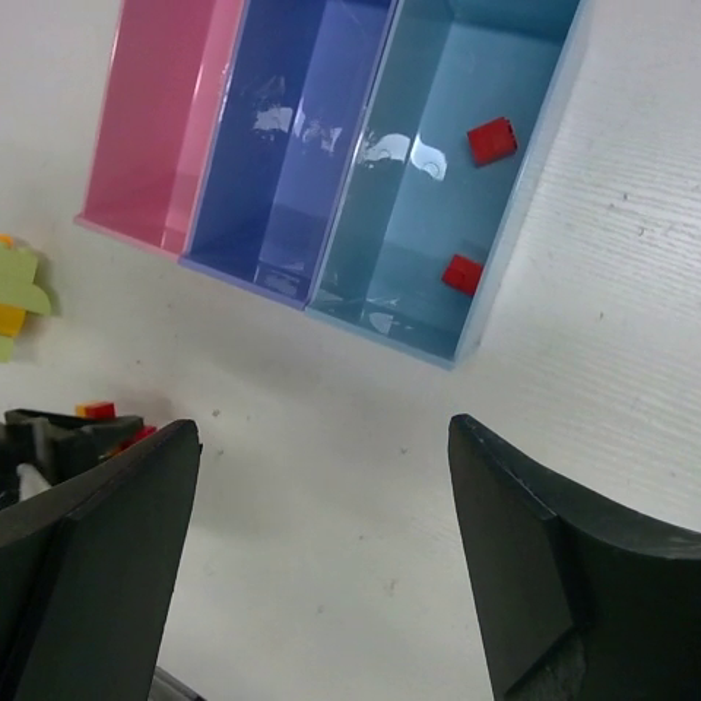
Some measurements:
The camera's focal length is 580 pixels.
How far is the red lego @ (491, 139) displaced sideways from the gripper fingers?
=> 7.9 centimeters right
If I wanted my jaws lined up with the light blue bin @ (465, 62), how far would I slide sideways?
=> 7.0 centimeters right
By how much, and which way, is the pink bin @ (173, 50) off to the side of the gripper?
=> 9.2 centimeters left
Along the direction of approach, how far does the red lego @ (491, 139) lie ahead of the tips?
=> About 18.1 centimeters
Along the gripper's forward direction, how far do the fingertips have left to the pink bin @ (173, 50)?
=> About 26.7 centimeters
